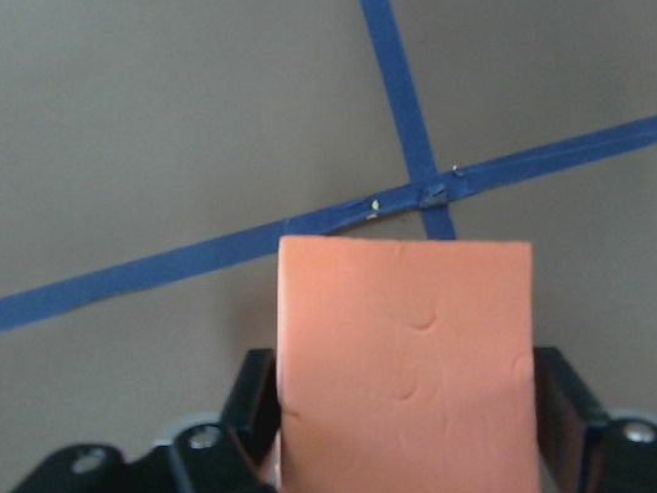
Measured from the camera, pixel (357, 97) is 20.1 centimetres away.
The distance of pixel (241, 294) from pixel (442, 368) is about 8.1 centimetres.
As the crow flies, pixel (95, 86) to pixel (357, 97) is 8.8 centimetres.
Looking at pixel (241, 294) and pixel (442, 368), what sits nearer the lens is pixel (442, 368).
Pixel (201, 293) and pixel (307, 284) are 6.9 centimetres apart.
Out of pixel (201, 293) and pixel (307, 284), closest to the camera is pixel (307, 284).
